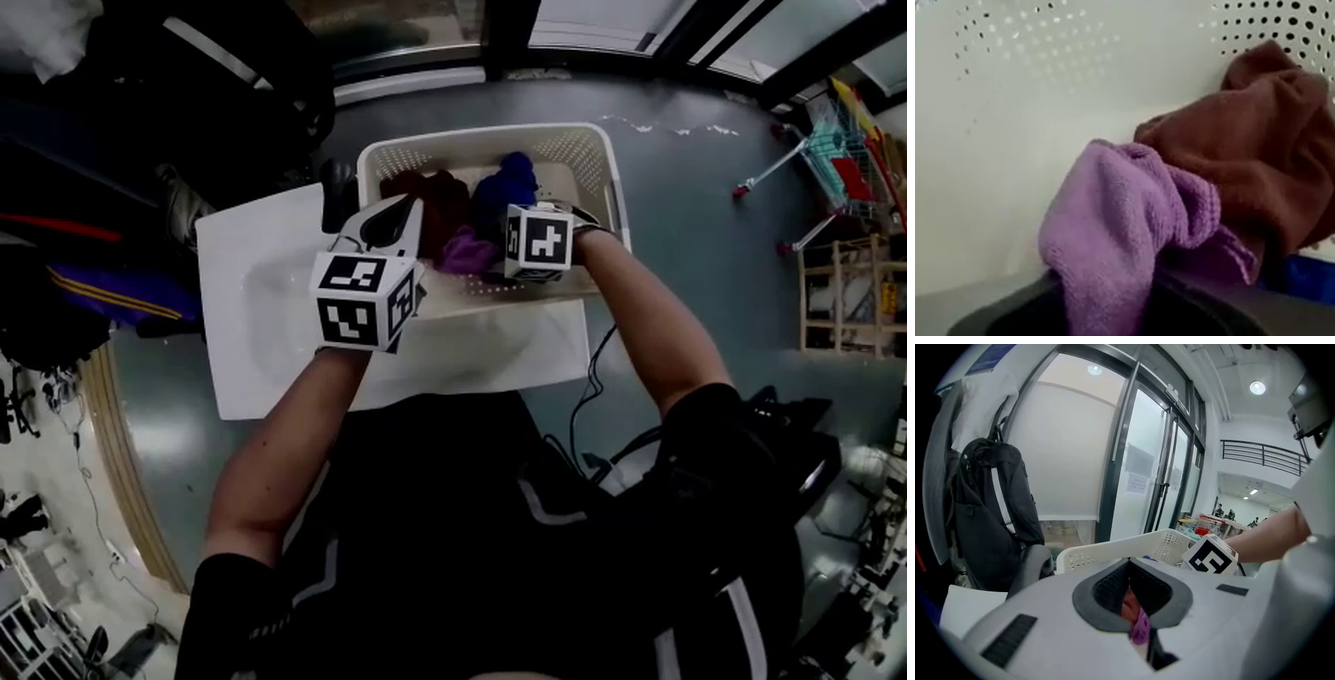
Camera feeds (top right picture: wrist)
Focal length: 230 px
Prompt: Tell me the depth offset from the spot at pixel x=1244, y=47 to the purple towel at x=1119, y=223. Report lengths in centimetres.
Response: -6.0 centimeters

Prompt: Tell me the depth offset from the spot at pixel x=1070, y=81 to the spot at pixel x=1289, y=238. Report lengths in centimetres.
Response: -7.8 centimeters

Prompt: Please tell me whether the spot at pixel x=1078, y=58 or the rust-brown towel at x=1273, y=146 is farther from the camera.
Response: the spot at pixel x=1078, y=58

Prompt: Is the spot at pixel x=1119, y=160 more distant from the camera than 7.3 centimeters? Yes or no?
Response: yes

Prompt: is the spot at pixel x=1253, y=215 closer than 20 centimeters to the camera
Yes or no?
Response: yes

